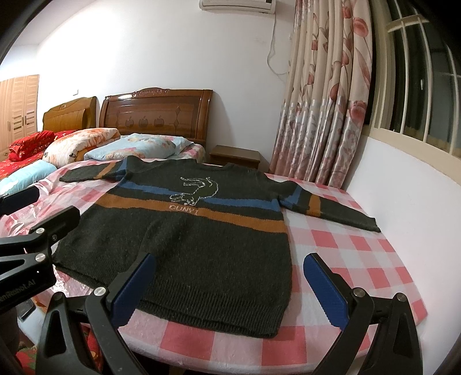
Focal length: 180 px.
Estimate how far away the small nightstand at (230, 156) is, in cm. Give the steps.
Actual size ≈ 46.6 cm
Edges: (209, 153), (260, 161)
Size in the image = √((260 − 209)² + (161 − 153)²) = 52 px
Distance = focal length × actual size / size in the image = 180 × 46.6 / 52 = 161.3 cm
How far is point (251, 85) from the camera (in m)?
1.501
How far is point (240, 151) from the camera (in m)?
1.781
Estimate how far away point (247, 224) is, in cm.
34.0
